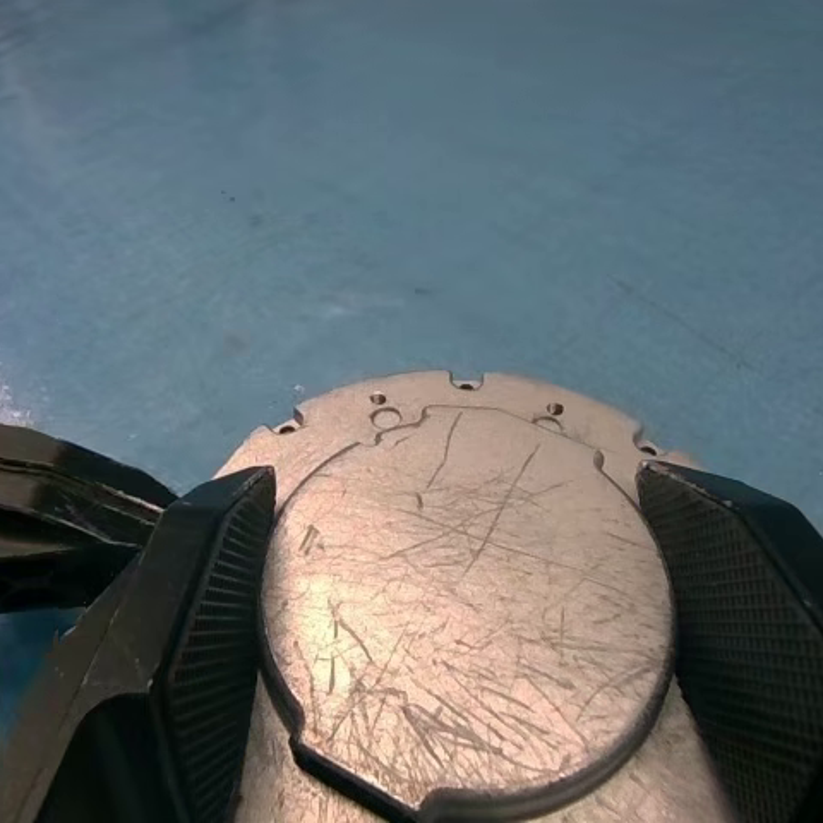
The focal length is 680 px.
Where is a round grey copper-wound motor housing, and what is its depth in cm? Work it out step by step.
Location: (468, 630)
Edges: (262, 611), (670, 592)
Size in pixels = sqrt((670 - 262)**2 + (611 - 592)**2) = 408 px
Actual size ~ 5.3 cm
Distance from the camera = focal length * actual size / size in pixels = 680 * 5.3 / 408 = 8.8 cm
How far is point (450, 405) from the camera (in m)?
0.12
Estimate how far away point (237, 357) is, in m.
0.20
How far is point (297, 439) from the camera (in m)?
0.12
